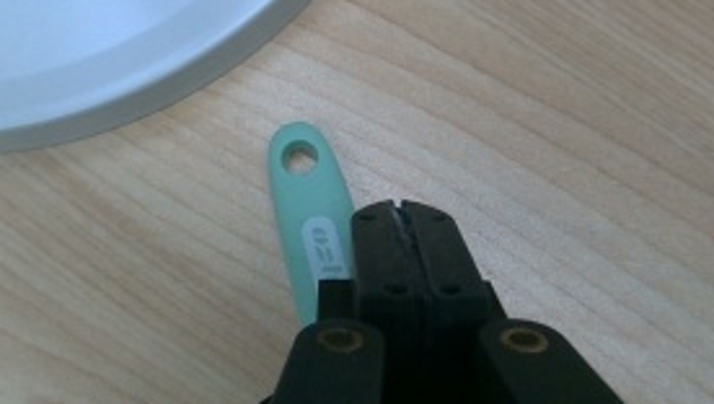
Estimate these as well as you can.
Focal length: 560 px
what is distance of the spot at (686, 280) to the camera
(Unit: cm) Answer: about 12.2 centimeters
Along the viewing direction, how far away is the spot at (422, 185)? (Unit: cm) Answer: about 12.7 centimeters
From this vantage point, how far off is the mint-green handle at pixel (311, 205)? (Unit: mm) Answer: about 120 millimeters
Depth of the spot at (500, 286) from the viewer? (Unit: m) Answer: about 0.123 meters
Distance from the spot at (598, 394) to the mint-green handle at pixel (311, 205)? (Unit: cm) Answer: about 7.2 centimeters
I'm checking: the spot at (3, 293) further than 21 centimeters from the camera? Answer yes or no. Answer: no
